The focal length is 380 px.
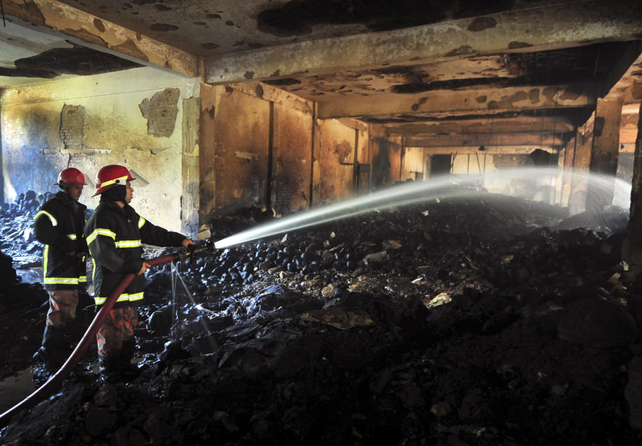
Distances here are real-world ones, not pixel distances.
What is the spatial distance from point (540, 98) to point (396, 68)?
3.27 metres

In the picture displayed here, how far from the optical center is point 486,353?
8.80 feet

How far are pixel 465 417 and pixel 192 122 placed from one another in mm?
6250

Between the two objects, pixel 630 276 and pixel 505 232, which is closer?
pixel 630 276

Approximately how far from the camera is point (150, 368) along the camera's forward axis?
298 cm

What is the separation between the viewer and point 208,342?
342 cm

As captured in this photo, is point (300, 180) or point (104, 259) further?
point (300, 180)

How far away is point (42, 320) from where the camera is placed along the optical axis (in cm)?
413

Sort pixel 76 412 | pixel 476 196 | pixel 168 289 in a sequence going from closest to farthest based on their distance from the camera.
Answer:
pixel 76 412 < pixel 168 289 < pixel 476 196

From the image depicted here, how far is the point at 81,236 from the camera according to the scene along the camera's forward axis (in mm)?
3641

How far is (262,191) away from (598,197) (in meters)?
8.13

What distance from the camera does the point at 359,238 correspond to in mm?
6934

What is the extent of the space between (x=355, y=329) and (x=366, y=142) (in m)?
11.8

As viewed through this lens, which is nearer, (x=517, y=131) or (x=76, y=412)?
(x=76, y=412)

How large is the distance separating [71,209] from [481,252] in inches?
226

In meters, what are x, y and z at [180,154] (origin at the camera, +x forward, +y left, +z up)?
(6.88, 2.56, 1.25)

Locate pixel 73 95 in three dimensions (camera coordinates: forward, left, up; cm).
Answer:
(815, 533, 275)

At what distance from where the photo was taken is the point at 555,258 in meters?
5.38

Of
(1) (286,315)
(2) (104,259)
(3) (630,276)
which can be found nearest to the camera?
(2) (104,259)

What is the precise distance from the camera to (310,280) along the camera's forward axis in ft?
18.5

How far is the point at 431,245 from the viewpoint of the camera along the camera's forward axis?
6.79 meters

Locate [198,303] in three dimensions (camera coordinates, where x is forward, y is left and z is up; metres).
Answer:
(5.04, 1.64, -1.07)

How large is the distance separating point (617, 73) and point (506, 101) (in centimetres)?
209
